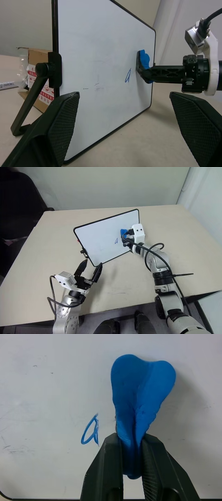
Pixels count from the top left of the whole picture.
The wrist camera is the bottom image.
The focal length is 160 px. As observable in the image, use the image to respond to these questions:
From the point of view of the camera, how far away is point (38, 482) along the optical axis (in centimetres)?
18.7

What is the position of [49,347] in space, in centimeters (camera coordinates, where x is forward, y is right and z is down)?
(9.8, -3.7, -4.2)

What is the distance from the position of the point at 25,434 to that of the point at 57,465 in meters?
0.045

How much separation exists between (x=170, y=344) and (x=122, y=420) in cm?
5.1

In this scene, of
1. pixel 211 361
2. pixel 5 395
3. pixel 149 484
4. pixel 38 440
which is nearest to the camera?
pixel 149 484

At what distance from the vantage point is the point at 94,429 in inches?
5.17

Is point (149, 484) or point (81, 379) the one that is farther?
point (81, 379)

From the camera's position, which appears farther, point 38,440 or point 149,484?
point 38,440

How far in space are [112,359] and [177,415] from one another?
0.058 metres

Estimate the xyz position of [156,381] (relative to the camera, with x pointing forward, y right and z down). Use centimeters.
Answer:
(9.1, 2.6, -2.0)

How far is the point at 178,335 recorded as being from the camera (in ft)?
0.289

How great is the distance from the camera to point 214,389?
10.1 cm

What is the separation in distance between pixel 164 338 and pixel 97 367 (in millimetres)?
43

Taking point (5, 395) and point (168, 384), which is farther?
point (5, 395)

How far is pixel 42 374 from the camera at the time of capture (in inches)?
4.30

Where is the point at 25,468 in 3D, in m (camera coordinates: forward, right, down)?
(0.171, -0.093, 0.055)

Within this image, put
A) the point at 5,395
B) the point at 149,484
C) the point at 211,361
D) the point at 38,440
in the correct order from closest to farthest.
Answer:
the point at 149,484 → the point at 211,361 → the point at 5,395 → the point at 38,440

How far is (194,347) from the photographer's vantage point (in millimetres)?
90

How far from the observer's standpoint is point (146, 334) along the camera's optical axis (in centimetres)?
9.1

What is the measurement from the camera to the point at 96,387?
0.110 meters

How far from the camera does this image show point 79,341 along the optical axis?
9.5 cm

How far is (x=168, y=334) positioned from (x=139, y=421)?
5.1 cm

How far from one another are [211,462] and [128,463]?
0.300ft
